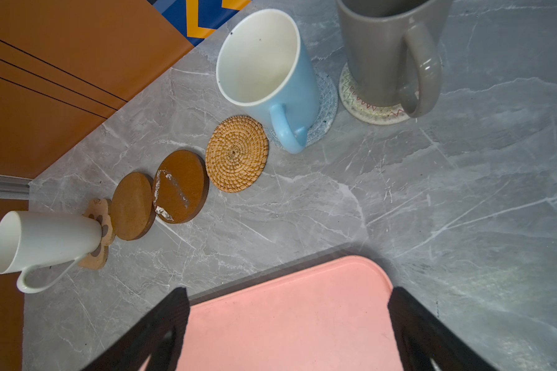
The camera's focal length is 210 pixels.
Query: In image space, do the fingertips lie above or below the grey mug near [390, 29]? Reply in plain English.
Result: The fingertips appear below the grey mug near [390, 29] in the photo.
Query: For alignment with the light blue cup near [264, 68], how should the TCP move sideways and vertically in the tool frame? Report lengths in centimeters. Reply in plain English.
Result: To line the gripper up with the light blue cup near [264, 68], it should move 2.6 centimeters left and 8.5 centimeters up.
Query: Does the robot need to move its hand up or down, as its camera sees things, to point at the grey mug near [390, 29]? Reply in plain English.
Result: Going by the hand-eye camera, the hand must shift toward the grey mug near [390, 29] up.
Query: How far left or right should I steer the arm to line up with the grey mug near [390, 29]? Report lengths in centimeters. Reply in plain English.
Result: The lateral offset of the grey mug near [390, 29] from the gripper fingertips is 6.7 centimeters right.
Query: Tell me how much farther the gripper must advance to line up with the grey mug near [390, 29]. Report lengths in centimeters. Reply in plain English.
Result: Projected onto the approach axis, the distance from the fingertips to the grey mug near [390, 29] comes to 9.9 centimeters.
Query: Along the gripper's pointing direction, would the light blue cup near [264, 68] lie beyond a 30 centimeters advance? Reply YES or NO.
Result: NO
